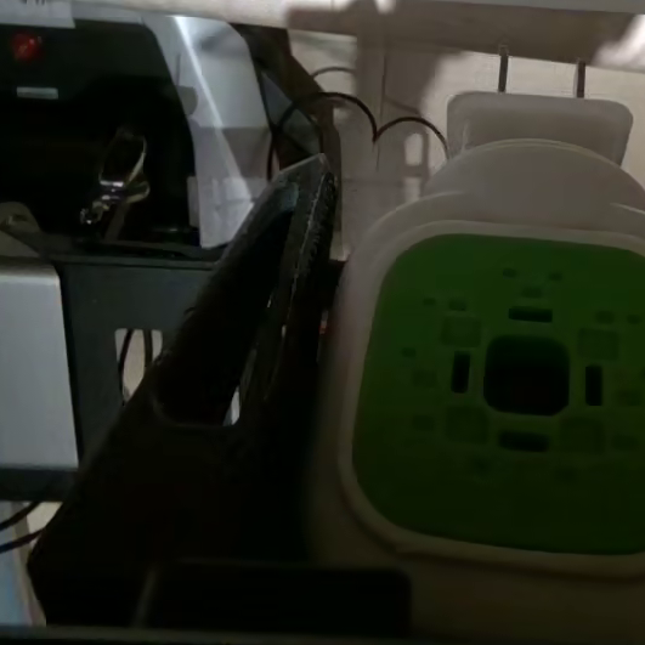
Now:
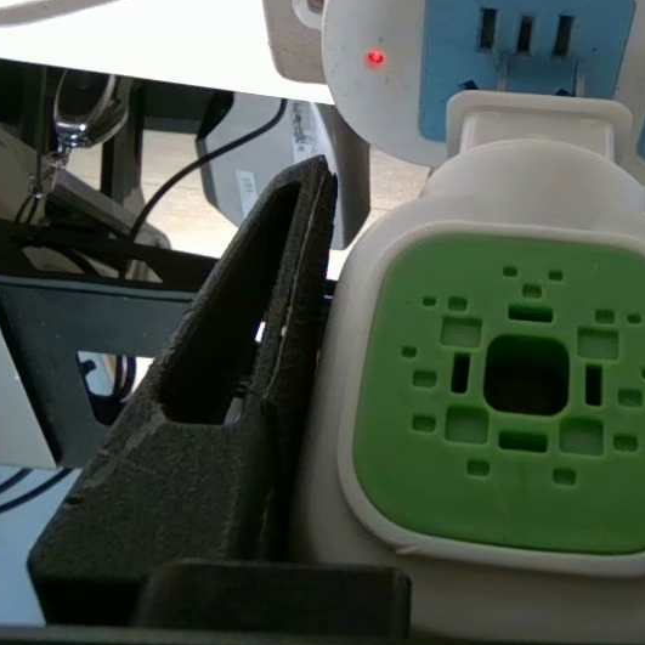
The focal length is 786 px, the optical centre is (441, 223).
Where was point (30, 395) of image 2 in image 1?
[71, 380]
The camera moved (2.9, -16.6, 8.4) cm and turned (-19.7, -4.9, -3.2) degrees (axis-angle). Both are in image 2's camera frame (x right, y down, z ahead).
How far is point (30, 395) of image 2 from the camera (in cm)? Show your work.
Same point in image 1: (71, 380)
Lens distortion: small
Corrected for the turn = (71, 380) rotated by (19.7, 4.9, 3.2) degrees = (152, 88)
Parallax in y = 88 - 395 = -307 px
Pixels from centre = 88 - 223 = -135 px
Depth = (focal length × move down - pixels from centre × move ahead) / parallax = (786 × (-16.6) - (-135) × 8.4) / (-307) = (-13047.6 - (-1134)) / (-307) = -11913.6 / (-307) = 38.8 cm
